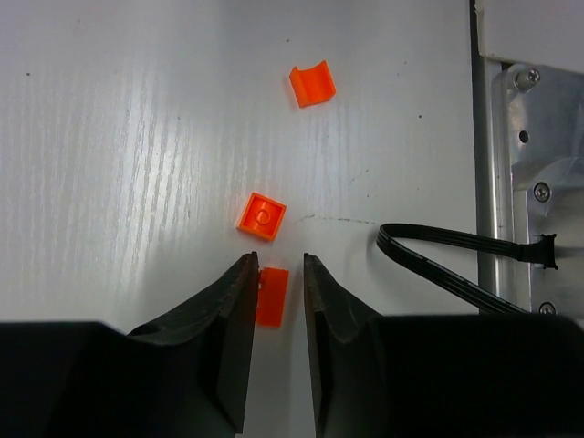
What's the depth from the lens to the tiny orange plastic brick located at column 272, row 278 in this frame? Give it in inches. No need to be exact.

6 inches.

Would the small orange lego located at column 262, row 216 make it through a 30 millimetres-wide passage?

Yes.

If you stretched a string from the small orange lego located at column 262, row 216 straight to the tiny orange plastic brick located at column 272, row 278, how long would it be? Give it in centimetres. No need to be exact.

3 centimetres.

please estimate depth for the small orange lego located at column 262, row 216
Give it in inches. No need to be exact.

6 inches.

